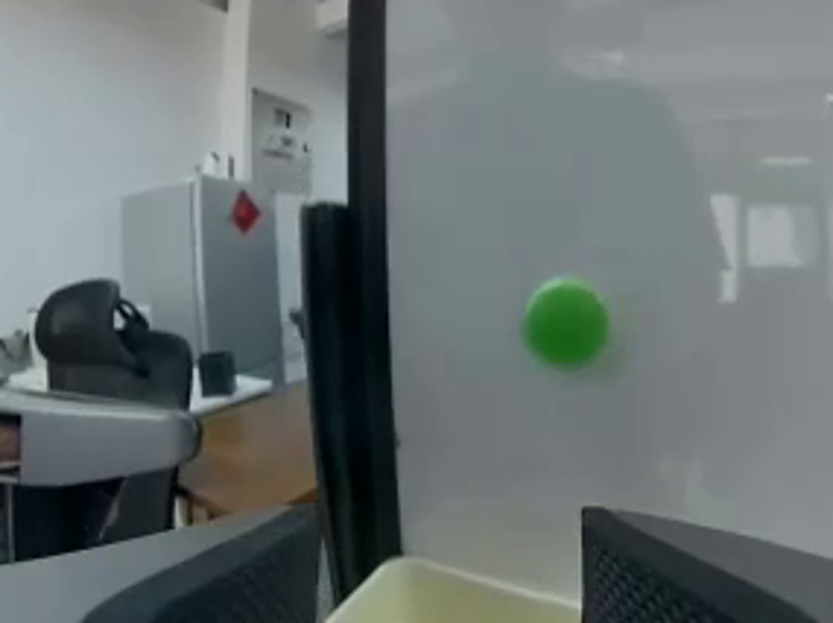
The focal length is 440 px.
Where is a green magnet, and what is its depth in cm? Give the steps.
Position in the image: (571, 326)
Edge pixels: (567, 279), (567, 367)
Size in pixels = 367 - 279 = 88 px
Real size: about 3.6 cm
Depth = focal length * real size / size in pixels = 440 * 3.6 / 88 = 18.0 cm
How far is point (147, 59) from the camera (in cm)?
232.1
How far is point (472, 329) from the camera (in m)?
0.206
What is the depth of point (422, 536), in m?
0.225
